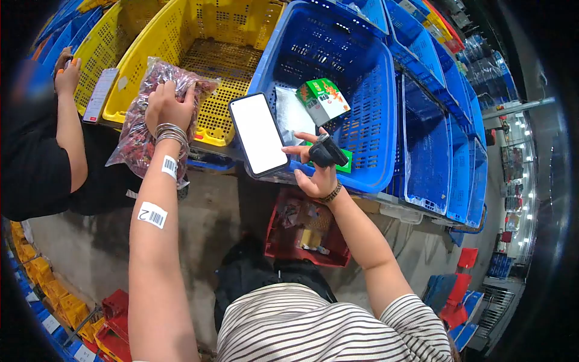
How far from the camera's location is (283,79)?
68.4 centimetres

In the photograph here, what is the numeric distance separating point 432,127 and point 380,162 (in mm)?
687

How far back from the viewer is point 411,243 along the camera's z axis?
1705mm

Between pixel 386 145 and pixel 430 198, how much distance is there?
531 mm

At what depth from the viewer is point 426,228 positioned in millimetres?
1726

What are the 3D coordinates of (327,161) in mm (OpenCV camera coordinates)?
(76, -29, 302)

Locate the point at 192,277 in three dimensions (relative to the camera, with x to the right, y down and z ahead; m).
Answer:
(-0.647, 0.719, 1.091)

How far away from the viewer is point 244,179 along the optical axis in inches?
47.39

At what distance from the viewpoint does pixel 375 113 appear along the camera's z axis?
0.55 metres

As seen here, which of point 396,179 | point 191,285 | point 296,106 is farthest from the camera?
point 191,285

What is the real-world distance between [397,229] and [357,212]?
1738 millimetres

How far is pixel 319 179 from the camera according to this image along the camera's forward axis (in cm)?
31.7

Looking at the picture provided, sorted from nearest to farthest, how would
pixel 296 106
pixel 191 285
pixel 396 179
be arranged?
pixel 396 179
pixel 296 106
pixel 191 285

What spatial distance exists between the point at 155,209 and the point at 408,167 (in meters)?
1.09

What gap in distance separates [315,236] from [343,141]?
0.91m

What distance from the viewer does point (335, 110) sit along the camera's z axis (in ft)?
2.07

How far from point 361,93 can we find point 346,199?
494 mm

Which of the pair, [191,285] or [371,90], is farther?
[191,285]

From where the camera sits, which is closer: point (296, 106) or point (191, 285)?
point (296, 106)

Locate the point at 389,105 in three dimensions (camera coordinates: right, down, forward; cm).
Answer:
(34.2, -23.2, 48.9)

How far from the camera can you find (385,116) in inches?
19.90

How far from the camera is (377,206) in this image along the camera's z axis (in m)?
1.60
